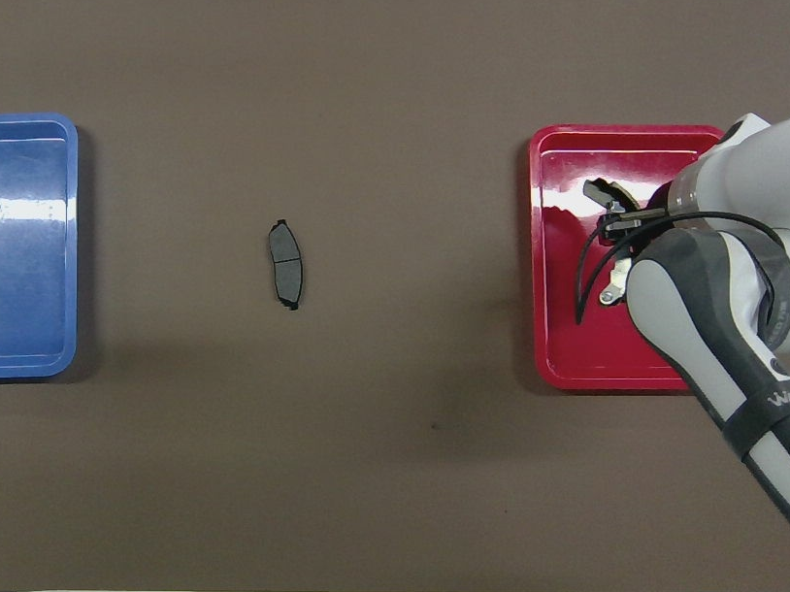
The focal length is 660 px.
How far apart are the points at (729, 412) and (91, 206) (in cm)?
73.0
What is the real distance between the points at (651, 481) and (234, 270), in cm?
58.2
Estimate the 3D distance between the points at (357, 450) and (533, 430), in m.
0.222
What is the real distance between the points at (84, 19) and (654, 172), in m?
0.784
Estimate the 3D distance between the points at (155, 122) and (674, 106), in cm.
68.7
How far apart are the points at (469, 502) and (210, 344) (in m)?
0.378
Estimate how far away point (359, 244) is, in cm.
86.3
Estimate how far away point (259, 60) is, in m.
0.891
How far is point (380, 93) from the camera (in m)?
0.884
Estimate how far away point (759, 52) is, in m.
0.888
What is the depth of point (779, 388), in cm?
41.6
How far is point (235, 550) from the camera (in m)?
0.815
